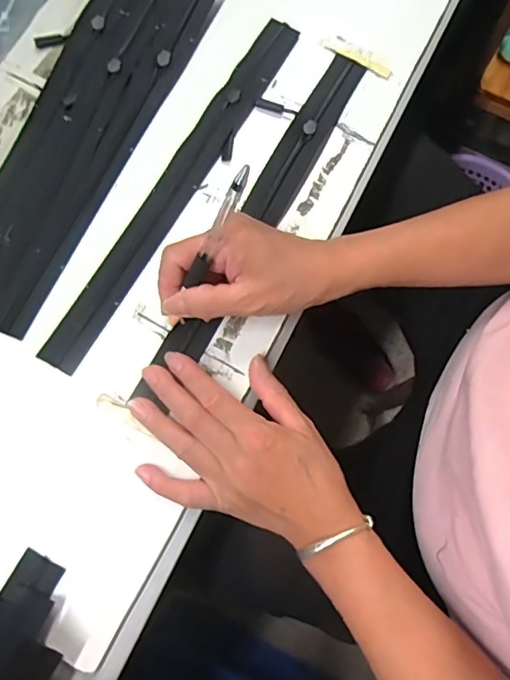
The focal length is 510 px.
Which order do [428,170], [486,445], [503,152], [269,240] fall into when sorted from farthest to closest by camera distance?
[503,152], [428,170], [269,240], [486,445]

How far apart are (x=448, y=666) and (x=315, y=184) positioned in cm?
35.8

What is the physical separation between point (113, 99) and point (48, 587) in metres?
0.373

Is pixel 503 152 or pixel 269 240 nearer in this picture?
pixel 269 240

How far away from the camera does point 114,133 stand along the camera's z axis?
16.58 inches

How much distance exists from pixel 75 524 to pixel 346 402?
83.2 cm

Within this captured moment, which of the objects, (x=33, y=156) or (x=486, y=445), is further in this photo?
(x=33, y=156)

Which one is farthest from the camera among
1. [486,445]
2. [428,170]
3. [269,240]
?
[428,170]

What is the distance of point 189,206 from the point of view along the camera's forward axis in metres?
0.414

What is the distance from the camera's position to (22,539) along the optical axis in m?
0.349

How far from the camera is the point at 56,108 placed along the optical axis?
16.62 inches

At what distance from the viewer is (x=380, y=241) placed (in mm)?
364

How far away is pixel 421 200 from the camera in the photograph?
869 millimetres

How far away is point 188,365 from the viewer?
1.220 feet

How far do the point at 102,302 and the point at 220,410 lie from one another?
126 mm

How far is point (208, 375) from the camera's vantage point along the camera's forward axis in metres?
0.380

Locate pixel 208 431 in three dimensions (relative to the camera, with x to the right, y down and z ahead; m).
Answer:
(-0.032, 0.064, 0.355)

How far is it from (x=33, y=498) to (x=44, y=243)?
0.622 feet

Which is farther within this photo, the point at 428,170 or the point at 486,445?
the point at 428,170

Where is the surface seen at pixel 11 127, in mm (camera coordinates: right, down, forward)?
(-200, -174, 421)

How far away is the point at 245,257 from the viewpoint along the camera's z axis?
1.086ft

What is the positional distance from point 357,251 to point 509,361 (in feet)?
0.427

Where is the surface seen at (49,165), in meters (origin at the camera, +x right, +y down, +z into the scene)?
(-0.165, -0.140, 0.412)
